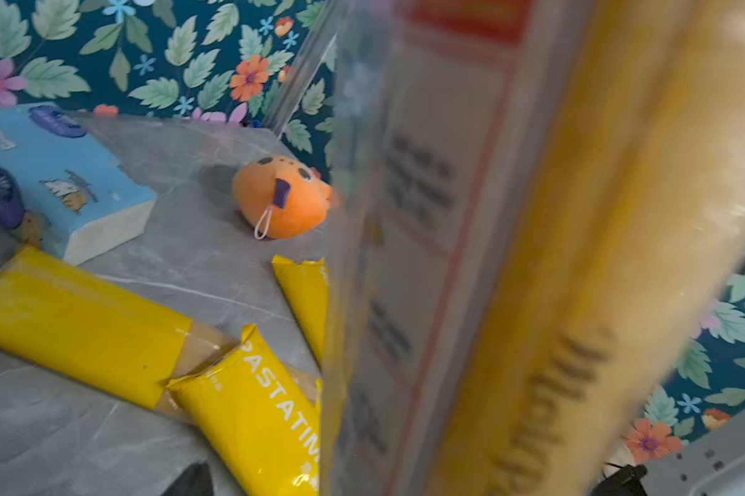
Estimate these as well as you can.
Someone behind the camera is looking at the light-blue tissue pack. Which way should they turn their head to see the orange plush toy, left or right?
right
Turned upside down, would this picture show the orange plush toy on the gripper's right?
yes
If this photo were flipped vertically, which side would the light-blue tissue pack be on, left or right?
left
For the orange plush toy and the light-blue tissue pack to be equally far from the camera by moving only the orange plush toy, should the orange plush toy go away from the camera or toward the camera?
toward the camera
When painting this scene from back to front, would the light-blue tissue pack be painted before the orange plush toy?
no
